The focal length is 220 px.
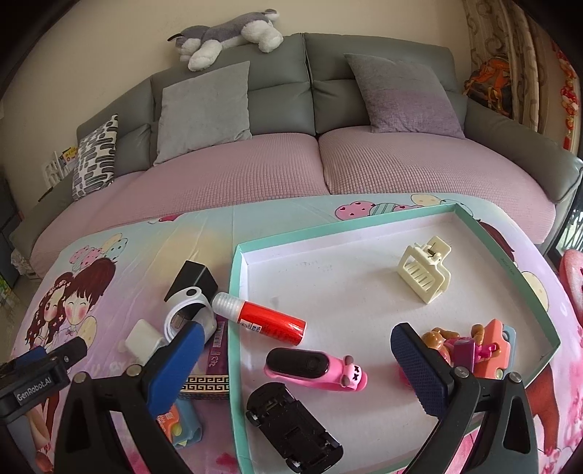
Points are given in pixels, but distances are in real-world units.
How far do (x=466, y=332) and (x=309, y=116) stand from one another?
89.3 centimetres

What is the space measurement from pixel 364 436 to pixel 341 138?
73.9 cm

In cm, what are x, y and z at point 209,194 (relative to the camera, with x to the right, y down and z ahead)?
(-17.9, -13.1, 42.9)

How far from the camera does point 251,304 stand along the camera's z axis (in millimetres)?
168

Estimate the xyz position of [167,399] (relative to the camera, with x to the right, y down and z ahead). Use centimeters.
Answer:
(-4.9, 5.4, 6.3)

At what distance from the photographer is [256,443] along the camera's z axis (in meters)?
0.121

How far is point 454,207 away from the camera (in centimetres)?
24.1

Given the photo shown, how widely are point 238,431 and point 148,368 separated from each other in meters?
0.088

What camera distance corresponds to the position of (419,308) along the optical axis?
0.595 ft

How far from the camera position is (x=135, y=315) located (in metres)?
0.218

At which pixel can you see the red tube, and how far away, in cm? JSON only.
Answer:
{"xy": [269, 322], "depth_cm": 16.3}

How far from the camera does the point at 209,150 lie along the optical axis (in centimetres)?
66.0

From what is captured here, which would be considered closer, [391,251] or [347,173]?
[391,251]

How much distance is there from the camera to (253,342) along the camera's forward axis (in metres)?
0.185

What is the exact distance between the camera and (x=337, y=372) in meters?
0.115

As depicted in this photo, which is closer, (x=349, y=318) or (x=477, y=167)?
(x=349, y=318)

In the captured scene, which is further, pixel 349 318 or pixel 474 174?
pixel 474 174

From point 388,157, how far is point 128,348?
57.0 centimetres

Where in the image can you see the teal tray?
(528,287)
